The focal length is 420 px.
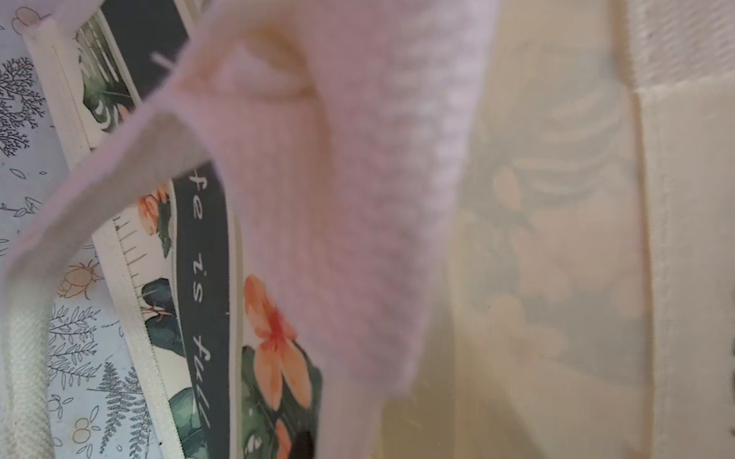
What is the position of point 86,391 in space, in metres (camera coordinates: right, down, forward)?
(-0.161, 0.087, 0.229)

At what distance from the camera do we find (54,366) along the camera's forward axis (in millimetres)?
218

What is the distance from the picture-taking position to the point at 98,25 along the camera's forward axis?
0.151 meters

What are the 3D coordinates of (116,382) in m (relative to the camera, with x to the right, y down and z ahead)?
(-0.150, 0.085, 0.239)

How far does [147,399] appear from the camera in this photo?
24.9cm

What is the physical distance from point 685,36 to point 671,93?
0.012 m

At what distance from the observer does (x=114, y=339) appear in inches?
9.35

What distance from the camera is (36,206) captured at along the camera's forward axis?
0.686 ft

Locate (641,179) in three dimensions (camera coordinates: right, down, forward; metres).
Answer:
(0.067, -0.012, 0.113)

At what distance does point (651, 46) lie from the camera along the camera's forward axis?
10.0 cm

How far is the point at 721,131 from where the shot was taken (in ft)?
0.330

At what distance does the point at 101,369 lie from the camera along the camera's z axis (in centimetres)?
23.4

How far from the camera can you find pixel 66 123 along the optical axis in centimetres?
20.4
